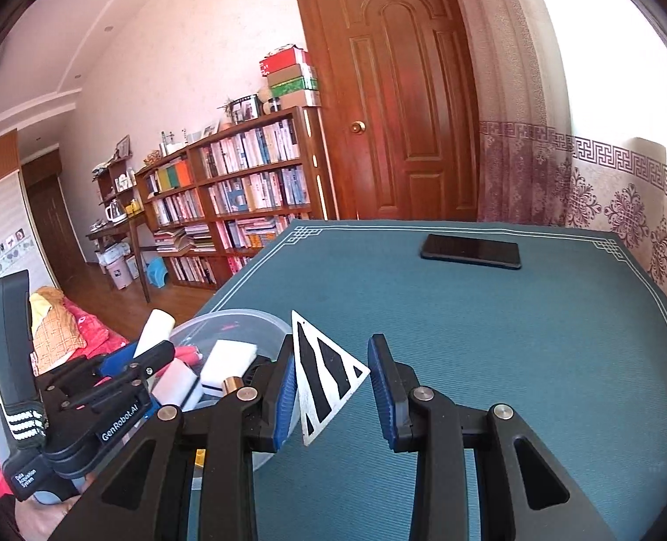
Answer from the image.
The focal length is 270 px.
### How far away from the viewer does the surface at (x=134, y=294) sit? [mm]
The camera is 2142 mm from the surface at (x=134, y=294).

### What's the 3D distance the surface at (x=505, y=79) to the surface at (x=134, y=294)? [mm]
About 3057 mm.

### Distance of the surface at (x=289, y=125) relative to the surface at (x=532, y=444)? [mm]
It's about 1413 mm.

